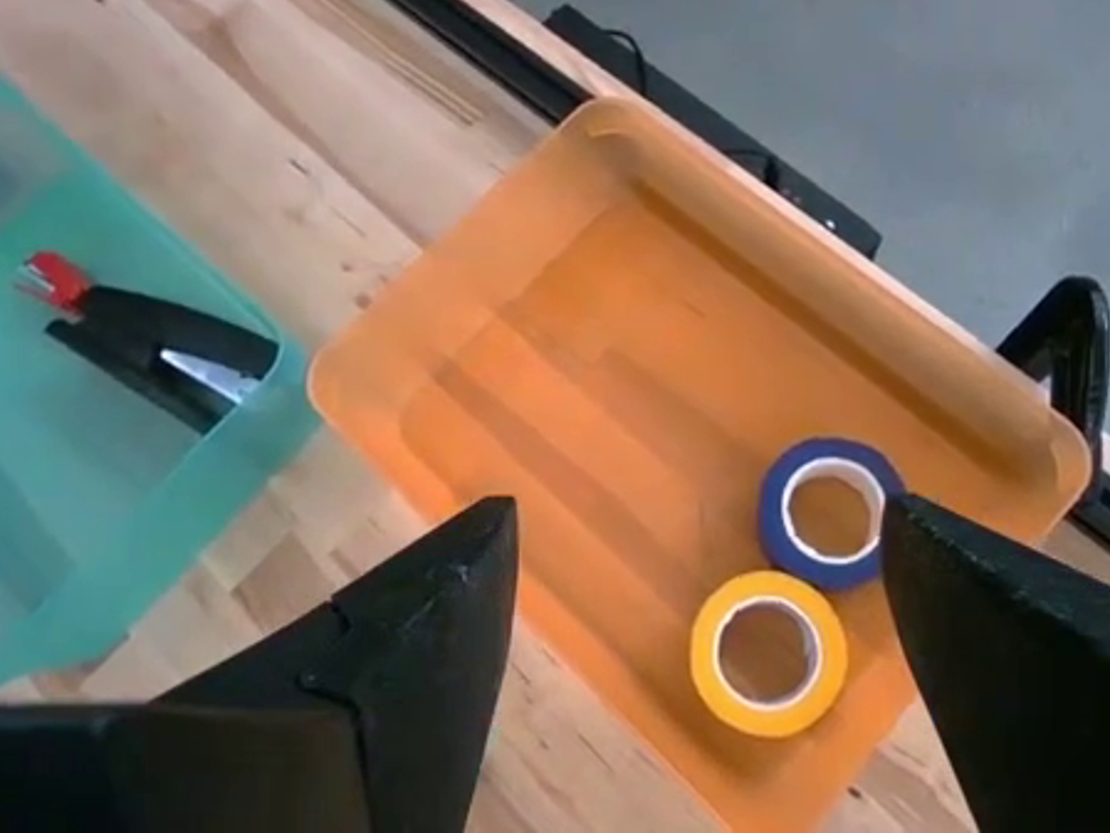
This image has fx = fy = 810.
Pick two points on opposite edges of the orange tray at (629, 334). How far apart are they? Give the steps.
Real span ≈ 20.7 cm
Opposite edges: (532, 624), (876, 282)
Span in the image = √((876 - 532)² + (624 - 282)²) = 485 px
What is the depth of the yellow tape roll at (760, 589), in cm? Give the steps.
Real span ≈ 6.0 cm
Opposite edges: (696, 618), (839, 690)
Span in the image = √((839 - 696)² + (690 - 618)²) = 160 px
Distance = focal length · real span / span in the image = 810 · 6.0 / 160 = 30.4 cm
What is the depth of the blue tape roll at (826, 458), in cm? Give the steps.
Real span ≈ 6.0 cm
Opposite edges: (805, 578), (847, 441)
Span in the image = √((847 - 805)² + (578 - 441)²) = 143 px
Distance = focal length · real span / span in the image = 810 · 6.0 / 143 = 34.0 cm
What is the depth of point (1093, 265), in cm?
128.5
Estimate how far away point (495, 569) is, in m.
0.092
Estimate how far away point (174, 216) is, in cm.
43.8
